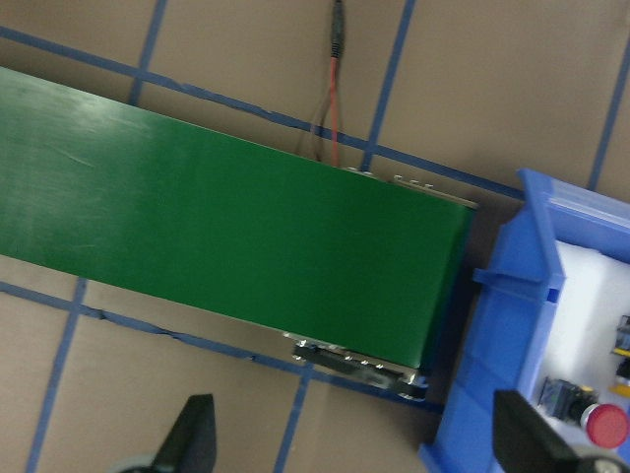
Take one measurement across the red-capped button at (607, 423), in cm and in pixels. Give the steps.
Physical span ≈ 3.6 cm
Edge pixels: (607, 404), (607, 447)
Span in pixels = 447 − 404 = 43 px
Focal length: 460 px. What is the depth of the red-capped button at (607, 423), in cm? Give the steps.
Depth = focal length × physical span ÷ span in pixels = 460 × 3.6 ÷ 43 = 38.5 cm
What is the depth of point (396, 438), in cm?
47.7
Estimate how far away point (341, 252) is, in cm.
39.6
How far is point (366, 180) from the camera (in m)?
0.40
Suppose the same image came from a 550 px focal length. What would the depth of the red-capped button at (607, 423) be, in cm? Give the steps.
Depth = focal length × physical span ÷ span in pixels = 550 × 3.6 ÷ 43 = 46.0 cm
